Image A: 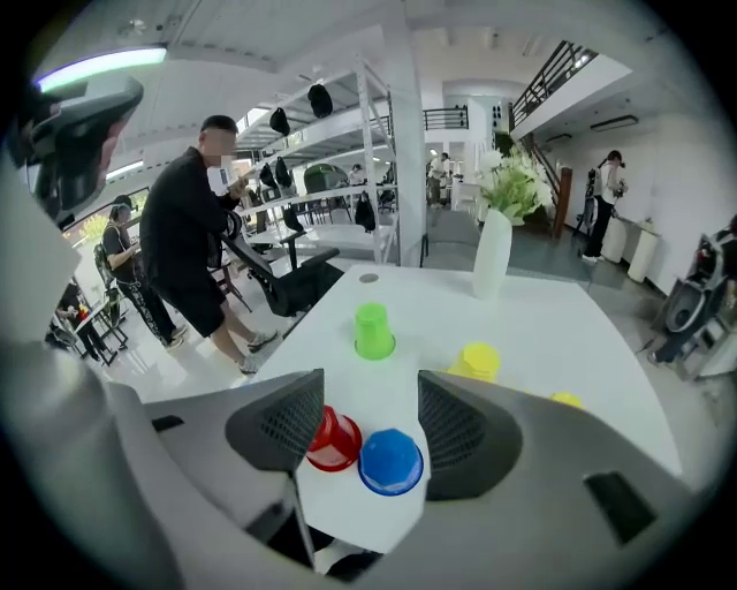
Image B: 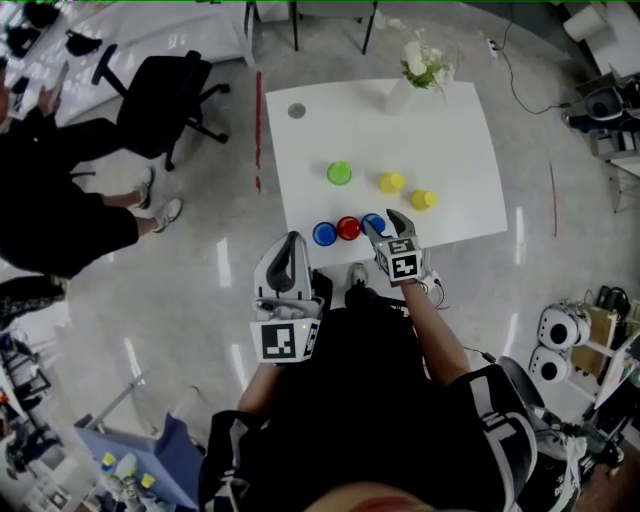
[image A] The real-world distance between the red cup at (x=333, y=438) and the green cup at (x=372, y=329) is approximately 153 millimeters.
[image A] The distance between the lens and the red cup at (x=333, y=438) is 130 millimeters.
